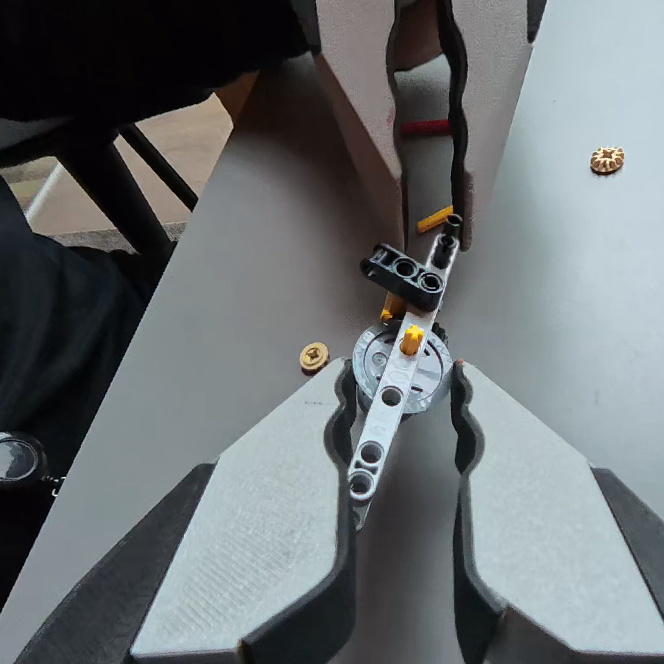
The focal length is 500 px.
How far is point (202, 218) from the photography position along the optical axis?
304mm

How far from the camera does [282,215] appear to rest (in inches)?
10.86

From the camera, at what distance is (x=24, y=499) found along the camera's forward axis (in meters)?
0.293

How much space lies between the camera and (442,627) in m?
0.133

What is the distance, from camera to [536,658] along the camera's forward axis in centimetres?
5.6

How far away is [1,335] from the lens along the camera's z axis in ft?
1.024

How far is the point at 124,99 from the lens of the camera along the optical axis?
0.398 meters

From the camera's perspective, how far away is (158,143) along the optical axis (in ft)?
6.410

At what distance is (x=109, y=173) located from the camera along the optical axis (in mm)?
562
